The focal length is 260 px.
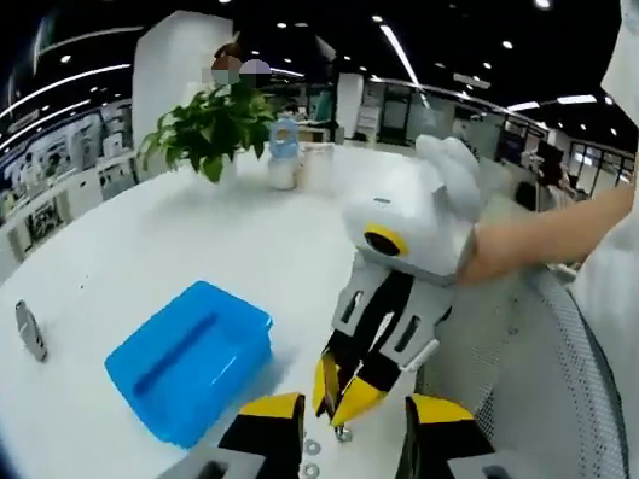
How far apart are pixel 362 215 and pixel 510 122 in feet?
18.676

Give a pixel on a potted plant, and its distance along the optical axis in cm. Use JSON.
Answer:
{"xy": [213, 128], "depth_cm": 52.1}

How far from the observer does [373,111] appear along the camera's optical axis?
16.475ft

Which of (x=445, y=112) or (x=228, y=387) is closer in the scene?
(x=228, y=387)

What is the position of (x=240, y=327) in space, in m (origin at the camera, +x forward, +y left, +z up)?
(0.271, 0.093, -0.097)

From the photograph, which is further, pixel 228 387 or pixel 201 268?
pixel 201 268

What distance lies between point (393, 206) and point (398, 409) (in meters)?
0.202

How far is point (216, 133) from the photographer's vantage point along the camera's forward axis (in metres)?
0.553

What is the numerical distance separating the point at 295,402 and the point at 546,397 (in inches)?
7.53

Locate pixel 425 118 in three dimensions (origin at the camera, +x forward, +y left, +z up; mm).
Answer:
(4704, -2146, 2679)

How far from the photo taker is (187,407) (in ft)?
0.621

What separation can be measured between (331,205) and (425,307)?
20.34 inches

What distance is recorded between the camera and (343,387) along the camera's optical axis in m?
0.153

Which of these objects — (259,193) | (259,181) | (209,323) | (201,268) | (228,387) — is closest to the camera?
(228,387)

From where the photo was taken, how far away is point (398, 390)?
22.0cm

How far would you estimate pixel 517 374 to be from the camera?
0.149 meters

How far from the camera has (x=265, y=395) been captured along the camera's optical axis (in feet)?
0.707

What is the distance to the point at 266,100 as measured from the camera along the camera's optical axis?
2.124 feet
